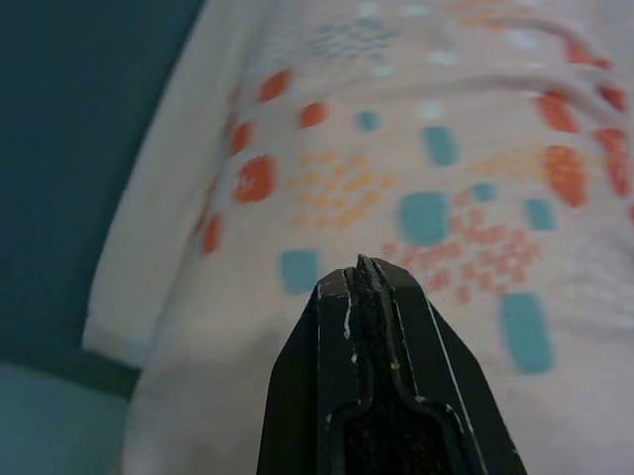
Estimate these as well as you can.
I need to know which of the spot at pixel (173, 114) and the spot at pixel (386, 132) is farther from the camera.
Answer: the spot at pixel (173, 114)
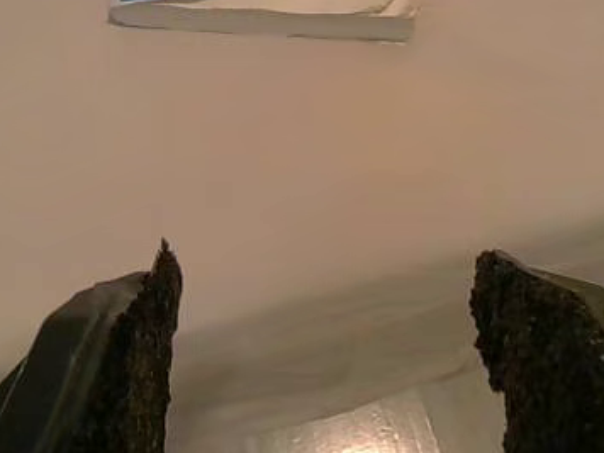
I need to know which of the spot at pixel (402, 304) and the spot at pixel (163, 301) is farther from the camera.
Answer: the spot at pixel (402, 304)
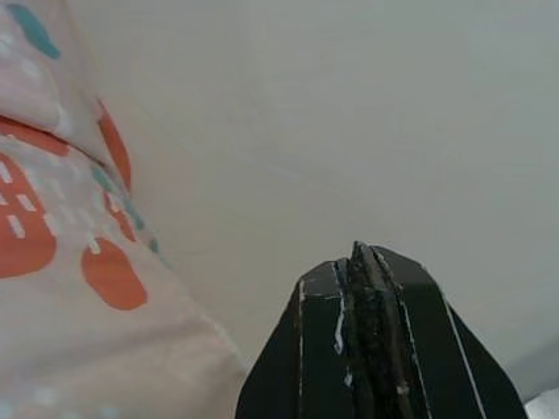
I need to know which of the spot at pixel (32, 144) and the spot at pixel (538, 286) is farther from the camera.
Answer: the spot at pixel (538, 286)
